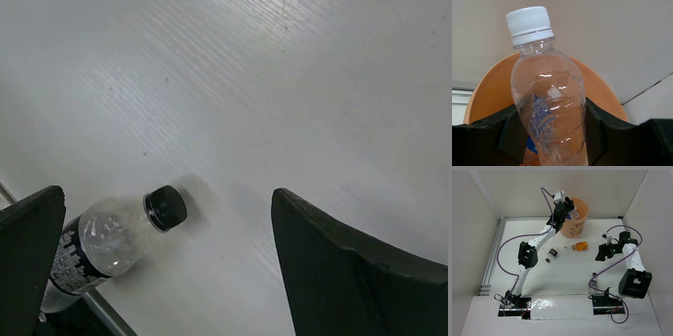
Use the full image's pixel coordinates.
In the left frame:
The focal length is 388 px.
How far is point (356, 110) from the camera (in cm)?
24.1
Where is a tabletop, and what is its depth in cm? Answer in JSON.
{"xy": [300, 30], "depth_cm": 24.8}
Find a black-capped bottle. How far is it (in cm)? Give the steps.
Position in the image: (104, 242)
Opposite edges: (82, 214), (126, 272)
Apparent size = √((126 − 82)² + (272 − 214)²) = 73 px
Physical size ≈ 5.4 cm
Depth = focal length × physical size / apparent size = 388 × 5.4 / 73 = 28.7 cm
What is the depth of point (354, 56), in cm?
23.7
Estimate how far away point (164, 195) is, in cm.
27.5
